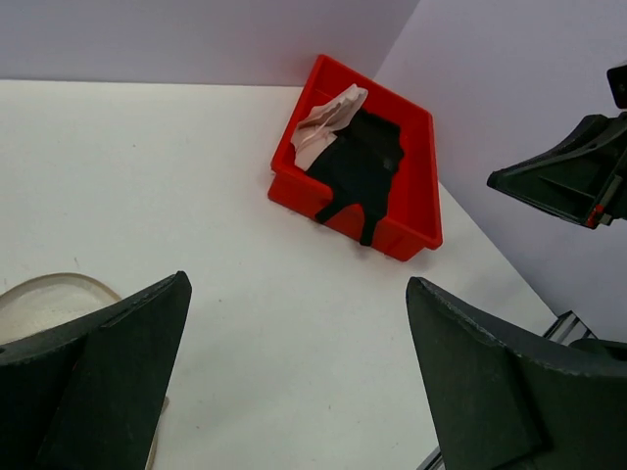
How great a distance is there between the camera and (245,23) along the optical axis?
2.161 feet

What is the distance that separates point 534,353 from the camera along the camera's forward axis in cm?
7.5

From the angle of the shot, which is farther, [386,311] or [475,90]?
[475,90]

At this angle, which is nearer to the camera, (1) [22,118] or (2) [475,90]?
(1) [22,118]

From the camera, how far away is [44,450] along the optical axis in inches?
2.85

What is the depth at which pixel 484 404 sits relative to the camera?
8.3 centimetres

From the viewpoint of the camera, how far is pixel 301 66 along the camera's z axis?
815 millimetres

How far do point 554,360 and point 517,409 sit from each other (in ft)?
0.037

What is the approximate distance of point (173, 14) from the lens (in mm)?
581

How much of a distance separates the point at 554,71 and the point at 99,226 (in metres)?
0.793

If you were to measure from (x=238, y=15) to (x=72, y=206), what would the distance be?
0.418 metres

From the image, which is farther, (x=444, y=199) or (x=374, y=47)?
(x=374, y=47)

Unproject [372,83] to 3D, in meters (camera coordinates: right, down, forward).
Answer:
(0.135, -0.342, 0.849)

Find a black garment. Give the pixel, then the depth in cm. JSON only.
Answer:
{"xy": [362, 166], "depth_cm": 69.3}

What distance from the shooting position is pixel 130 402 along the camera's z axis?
10.3 cm

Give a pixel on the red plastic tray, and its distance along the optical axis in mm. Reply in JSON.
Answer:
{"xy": [403, 235], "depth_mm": 585}

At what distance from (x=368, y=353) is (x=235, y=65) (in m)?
0.568

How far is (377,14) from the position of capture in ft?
2.670

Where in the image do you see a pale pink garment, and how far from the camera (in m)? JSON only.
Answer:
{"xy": [327, 122], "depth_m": 0.698}

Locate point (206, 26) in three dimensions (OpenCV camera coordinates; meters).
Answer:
(-0.174, -0.347, 0.625)
